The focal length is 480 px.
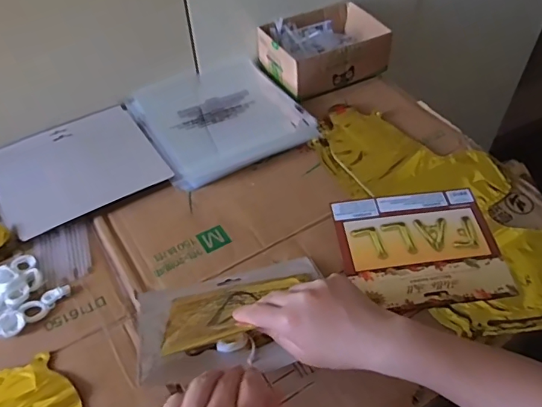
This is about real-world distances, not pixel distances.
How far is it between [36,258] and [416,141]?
1.718 ft

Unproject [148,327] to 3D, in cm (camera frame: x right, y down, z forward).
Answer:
(-13.0, 13.3, 51.4)

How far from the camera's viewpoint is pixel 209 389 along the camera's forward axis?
0.337 meters

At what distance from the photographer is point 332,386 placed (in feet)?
1.535

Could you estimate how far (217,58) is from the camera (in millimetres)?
851

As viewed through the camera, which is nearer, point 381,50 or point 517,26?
point 381,50

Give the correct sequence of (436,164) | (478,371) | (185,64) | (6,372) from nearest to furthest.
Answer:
(478,371) < (6,372) < (436,164) < (185,64)

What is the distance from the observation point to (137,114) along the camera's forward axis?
74.3cm

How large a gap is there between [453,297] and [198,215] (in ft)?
1.079

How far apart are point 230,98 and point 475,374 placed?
21.74 inches

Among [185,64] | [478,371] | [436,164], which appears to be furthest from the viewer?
[185,64]

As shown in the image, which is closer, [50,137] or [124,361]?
[124,361]

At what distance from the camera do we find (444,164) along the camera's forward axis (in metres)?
0.661

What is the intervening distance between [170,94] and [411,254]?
463mm

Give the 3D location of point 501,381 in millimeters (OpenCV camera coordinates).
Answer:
(181, 140, 354)

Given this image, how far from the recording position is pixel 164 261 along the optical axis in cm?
57.5

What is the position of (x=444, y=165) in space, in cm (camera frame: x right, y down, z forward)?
(24.4, -5.3, 66.1)

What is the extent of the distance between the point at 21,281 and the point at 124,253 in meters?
0.111

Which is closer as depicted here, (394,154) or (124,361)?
(124,361)

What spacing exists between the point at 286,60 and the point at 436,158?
0.276 m

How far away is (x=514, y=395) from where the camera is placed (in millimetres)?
351

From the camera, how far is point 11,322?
51.8cm

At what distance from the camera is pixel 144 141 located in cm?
69.9
